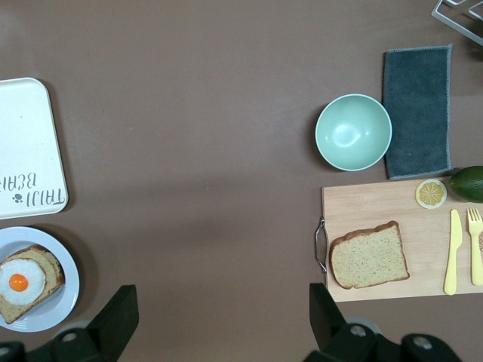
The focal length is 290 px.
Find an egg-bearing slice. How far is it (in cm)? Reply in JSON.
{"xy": [23, 277], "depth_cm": 54.3}
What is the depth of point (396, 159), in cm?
55.6
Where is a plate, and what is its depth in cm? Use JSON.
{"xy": [53, 311], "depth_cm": 58.9}
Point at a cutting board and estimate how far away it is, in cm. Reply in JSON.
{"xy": [356, 207], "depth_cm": 56.4}
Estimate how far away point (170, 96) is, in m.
0.555
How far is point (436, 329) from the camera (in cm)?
59.7
